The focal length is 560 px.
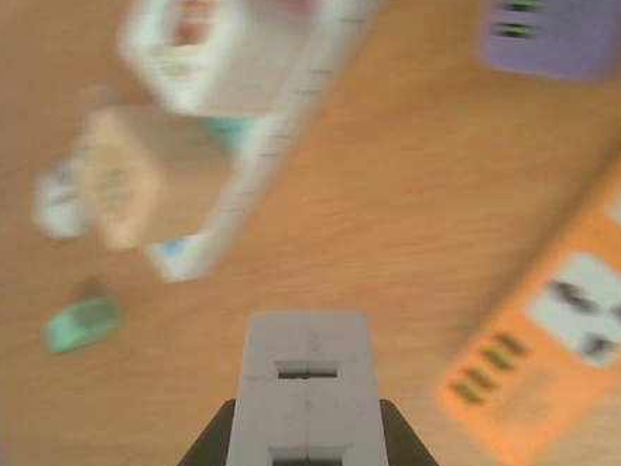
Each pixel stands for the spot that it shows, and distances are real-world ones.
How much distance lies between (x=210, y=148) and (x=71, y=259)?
0.249 metres

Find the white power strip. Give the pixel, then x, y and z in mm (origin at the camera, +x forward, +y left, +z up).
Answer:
(284, 112), at (284, 13, 62)

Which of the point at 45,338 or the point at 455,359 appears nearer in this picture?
the point at 455,359

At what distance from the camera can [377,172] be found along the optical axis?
0.289 m

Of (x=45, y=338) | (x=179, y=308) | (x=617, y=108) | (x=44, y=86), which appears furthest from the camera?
(x=45, y=338)

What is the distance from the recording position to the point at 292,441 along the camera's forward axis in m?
0.063

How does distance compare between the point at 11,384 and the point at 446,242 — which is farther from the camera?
the point at 11,384

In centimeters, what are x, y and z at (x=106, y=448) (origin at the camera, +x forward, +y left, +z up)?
(48.2, 17.8, -18.8)

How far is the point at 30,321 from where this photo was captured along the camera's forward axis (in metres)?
0.534

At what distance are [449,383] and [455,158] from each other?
0.339 feet

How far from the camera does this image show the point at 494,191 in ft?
0.833

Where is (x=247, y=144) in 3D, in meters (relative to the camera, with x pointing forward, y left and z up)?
(0.298, 0.034, 0.047)

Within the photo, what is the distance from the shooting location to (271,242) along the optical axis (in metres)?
0.337

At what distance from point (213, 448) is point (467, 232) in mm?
213

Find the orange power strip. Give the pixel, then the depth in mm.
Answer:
(607, 283), 203 mm

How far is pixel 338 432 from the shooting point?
6.5 centimetres

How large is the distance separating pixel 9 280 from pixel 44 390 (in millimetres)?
115

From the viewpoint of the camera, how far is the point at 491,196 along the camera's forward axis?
10.05 inches

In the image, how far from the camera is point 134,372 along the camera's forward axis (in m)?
0.441
